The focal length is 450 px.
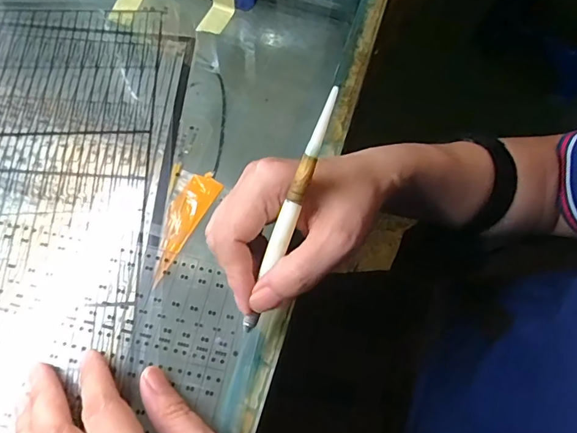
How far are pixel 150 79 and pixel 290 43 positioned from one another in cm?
29.8

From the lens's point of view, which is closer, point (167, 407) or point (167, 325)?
point (167, 407)

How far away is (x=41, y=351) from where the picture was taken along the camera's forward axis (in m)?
0.25

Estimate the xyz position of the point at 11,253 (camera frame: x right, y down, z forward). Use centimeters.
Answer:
(-16.9, 2.3, 27.5)

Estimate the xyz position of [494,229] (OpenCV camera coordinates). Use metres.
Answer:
(0.163, 0.010, 0.355)

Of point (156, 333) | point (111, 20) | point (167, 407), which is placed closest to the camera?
point (167, 407)

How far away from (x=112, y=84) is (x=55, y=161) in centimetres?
7.4

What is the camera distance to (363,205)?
0.25 m

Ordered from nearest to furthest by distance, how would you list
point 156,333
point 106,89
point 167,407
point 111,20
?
1. point 167,407
2. point 156,333
3. point 106,89
4. point 111,20

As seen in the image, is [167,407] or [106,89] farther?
[106,89]

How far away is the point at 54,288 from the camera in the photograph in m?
0.27

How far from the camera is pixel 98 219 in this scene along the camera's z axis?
286mm

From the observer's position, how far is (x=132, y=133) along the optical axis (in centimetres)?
31.6

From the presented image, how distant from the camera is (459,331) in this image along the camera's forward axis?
1.416 feet

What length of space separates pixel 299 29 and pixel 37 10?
0.33 metres

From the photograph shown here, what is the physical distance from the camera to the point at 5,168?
0.986 feet

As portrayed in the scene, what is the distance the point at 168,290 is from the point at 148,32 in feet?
0.71

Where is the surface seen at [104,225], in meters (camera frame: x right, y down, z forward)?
(-0.116, 0.006, 0.285)

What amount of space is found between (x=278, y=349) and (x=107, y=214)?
13.8 cm

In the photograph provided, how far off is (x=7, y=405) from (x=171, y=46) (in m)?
0.27

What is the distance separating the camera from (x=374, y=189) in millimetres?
256

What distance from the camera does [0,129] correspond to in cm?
31.3

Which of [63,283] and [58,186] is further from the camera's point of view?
[58,186]
